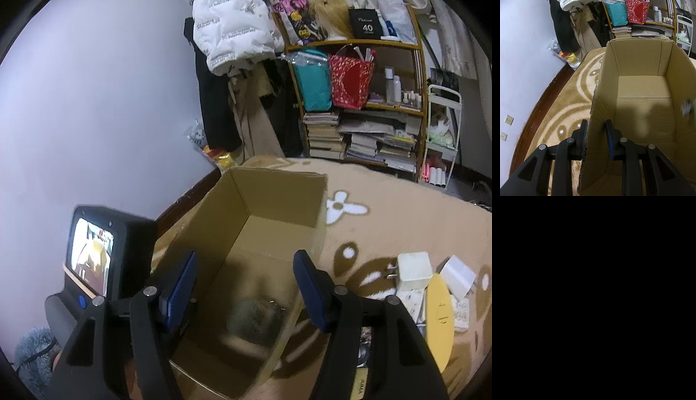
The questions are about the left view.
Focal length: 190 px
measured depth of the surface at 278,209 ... 29.7 cm.
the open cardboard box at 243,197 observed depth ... 31.1 cm.
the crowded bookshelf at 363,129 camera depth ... 77.9 cm.
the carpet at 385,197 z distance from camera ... 28.7 cm.
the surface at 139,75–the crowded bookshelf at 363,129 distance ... 124.7 cm.
